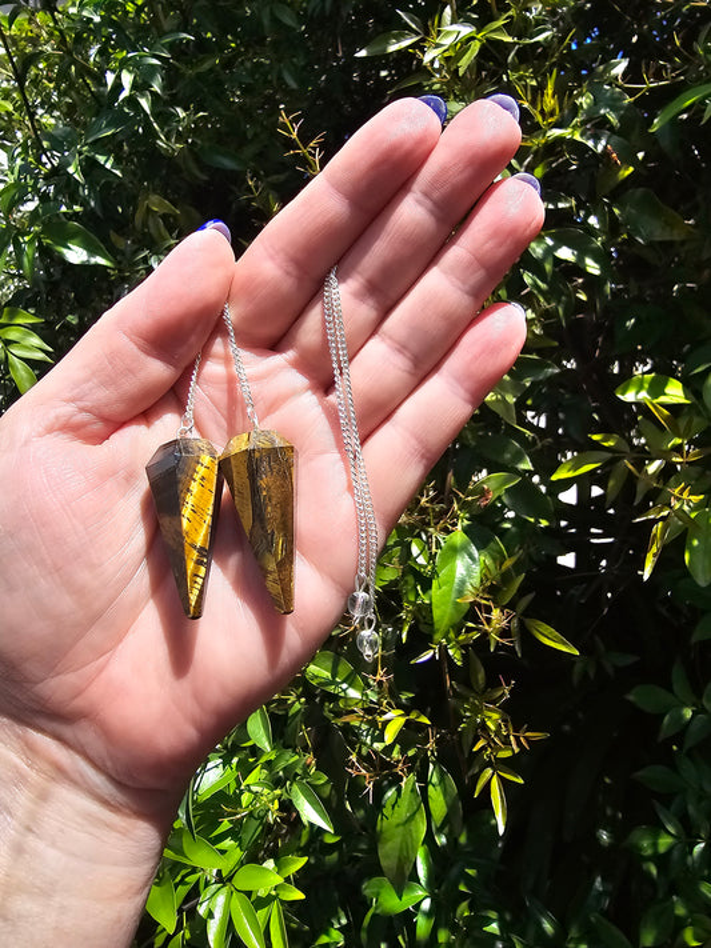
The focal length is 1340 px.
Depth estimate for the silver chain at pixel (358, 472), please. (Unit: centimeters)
34.1
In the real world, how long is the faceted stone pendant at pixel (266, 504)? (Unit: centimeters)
4.5
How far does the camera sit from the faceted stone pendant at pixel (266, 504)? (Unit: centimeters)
32.9
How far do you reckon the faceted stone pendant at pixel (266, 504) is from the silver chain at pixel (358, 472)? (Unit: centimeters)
2.7
